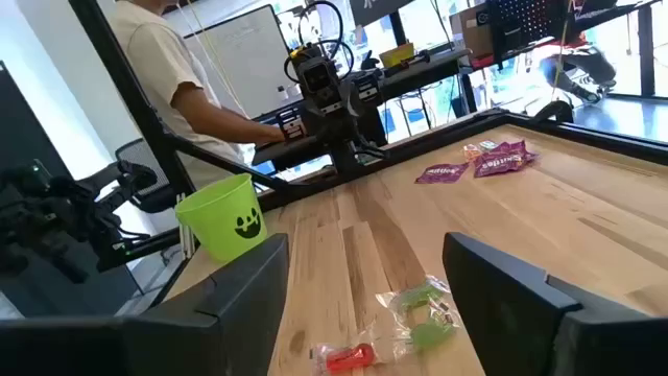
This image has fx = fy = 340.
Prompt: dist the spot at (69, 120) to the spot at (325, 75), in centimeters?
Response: 329.8 centimeters

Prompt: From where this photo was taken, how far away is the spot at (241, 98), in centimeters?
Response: 320.7 centimeters

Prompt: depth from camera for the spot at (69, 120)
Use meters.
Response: 2.881 meters

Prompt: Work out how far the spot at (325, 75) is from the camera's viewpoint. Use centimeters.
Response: 56.2 centimeters

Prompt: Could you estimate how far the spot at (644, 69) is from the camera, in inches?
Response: 107.7 inches

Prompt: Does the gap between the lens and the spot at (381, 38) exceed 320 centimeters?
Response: no

